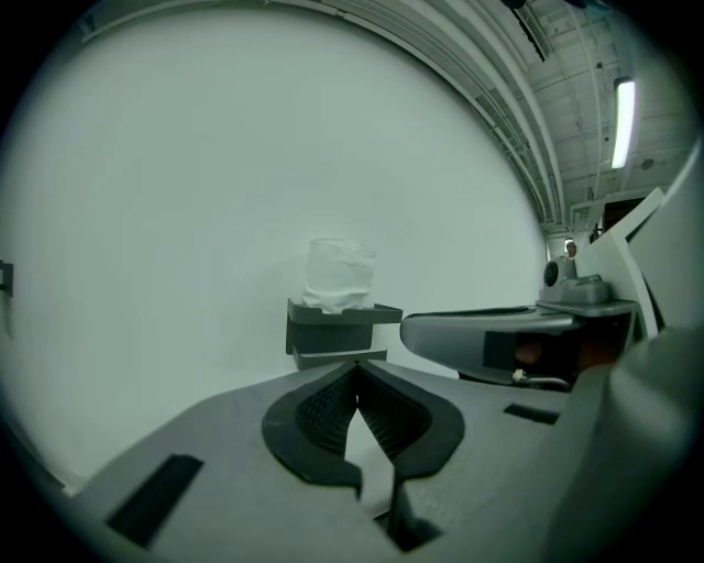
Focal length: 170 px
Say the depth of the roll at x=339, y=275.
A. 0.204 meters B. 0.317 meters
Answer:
A. 0.204 meters
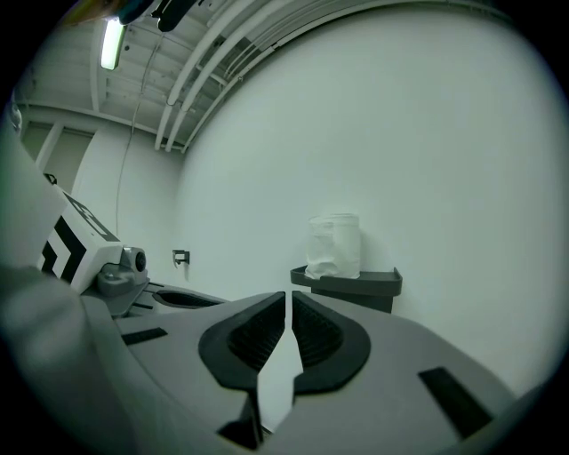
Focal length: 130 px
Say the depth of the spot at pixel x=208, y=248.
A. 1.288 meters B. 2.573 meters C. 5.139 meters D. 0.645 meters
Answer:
D. 0.645 meters
